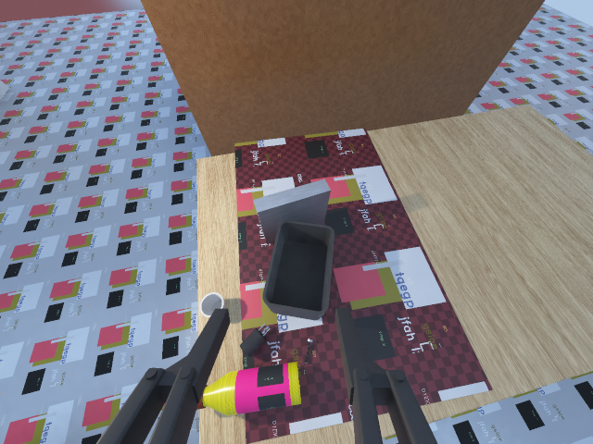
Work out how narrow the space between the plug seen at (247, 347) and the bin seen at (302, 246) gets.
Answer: 2.4 centimeters
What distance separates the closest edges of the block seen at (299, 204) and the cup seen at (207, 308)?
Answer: 14.5 centimeters
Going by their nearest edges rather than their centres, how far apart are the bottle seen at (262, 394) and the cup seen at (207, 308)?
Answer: 9.4 centimeters
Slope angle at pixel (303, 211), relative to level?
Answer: 90°
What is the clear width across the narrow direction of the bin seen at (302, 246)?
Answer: 10.2 centimeters
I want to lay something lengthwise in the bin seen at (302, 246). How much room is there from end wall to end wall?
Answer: 15.6 centimeters
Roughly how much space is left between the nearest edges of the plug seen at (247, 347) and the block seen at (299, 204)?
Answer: 17.2 centimeters
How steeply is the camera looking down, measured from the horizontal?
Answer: 60°
